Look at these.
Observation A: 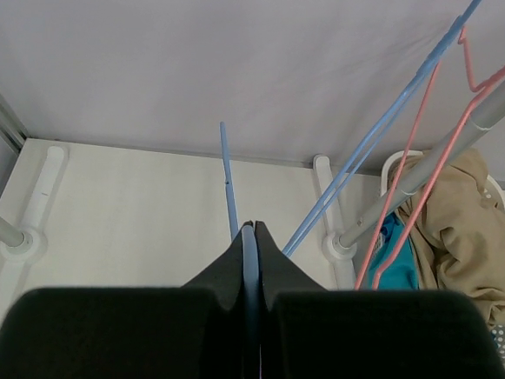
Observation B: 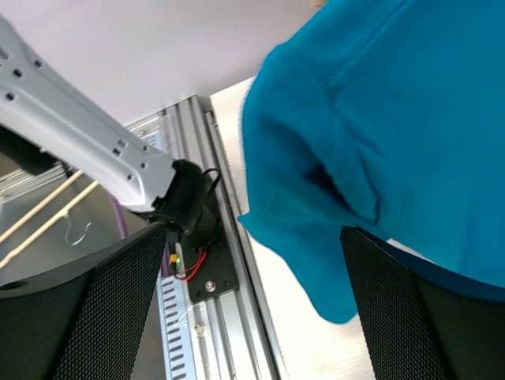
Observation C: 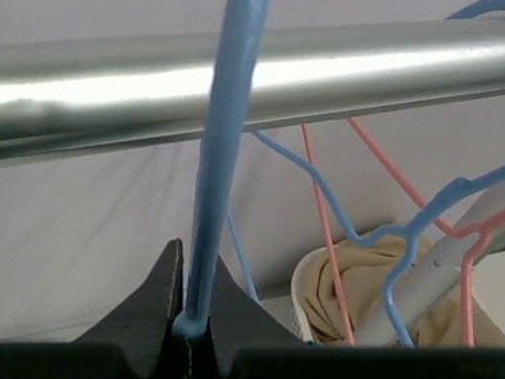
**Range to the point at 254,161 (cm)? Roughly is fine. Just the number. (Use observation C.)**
47

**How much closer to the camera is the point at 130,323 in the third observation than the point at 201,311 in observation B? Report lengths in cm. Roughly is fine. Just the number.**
32

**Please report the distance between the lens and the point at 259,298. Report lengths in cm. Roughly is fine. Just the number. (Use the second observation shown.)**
40

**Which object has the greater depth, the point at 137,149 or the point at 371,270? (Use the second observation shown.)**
point at 137,149

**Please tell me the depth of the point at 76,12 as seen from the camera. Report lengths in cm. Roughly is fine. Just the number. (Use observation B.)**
46

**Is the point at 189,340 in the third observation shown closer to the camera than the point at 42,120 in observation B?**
Yes

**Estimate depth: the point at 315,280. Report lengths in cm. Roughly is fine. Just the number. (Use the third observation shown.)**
60

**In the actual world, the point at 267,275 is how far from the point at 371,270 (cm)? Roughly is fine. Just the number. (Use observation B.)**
30

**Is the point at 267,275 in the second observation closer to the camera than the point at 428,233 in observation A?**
Yes

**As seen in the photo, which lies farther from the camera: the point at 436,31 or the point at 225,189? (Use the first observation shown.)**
point at 225,189

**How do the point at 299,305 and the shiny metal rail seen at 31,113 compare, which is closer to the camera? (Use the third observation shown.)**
shiny metal rail seen at 31,113

